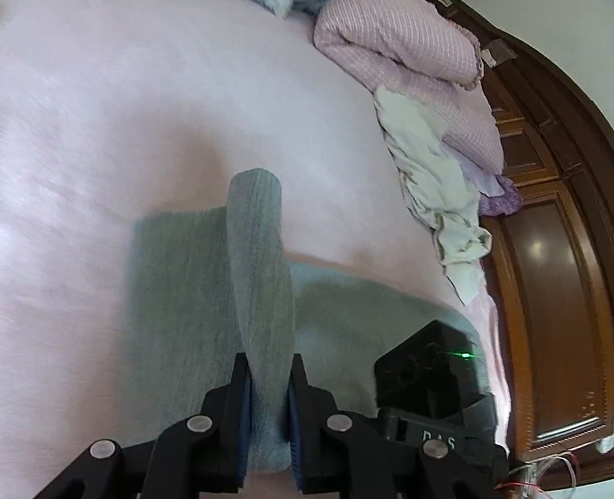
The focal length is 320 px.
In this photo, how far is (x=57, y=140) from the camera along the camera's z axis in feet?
0.553

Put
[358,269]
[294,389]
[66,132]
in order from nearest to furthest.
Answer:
[294,389], [66,132], [358,269]

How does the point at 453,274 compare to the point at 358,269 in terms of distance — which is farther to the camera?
the point at 453,274

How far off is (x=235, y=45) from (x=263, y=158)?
0.218 meters

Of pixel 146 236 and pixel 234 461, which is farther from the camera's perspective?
pixel 146 236

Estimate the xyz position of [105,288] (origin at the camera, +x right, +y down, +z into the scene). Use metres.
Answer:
(-0.123, 0.022, 0.162)

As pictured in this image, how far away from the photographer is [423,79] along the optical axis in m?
0.653

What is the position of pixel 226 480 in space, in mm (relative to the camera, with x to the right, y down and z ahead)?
(-18, 56, 60)

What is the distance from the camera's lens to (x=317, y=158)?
376 mm

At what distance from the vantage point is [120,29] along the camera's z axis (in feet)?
0.812

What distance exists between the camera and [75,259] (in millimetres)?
155

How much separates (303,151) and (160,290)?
9.70 inches

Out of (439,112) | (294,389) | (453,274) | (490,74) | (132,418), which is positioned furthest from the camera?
(490,74)

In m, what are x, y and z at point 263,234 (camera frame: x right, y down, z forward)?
(-0.018, -0.006, 0.127)

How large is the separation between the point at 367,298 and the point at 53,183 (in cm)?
30.9

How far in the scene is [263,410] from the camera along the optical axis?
0.100 m

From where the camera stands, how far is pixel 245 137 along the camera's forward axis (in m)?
0.304

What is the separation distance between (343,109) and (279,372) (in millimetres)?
489

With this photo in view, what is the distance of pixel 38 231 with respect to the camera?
0.142 m

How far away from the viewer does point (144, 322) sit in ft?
0.556

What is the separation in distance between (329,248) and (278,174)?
0.304ft

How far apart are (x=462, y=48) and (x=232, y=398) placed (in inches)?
31.95

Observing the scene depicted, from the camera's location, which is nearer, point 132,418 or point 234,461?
point 234,461
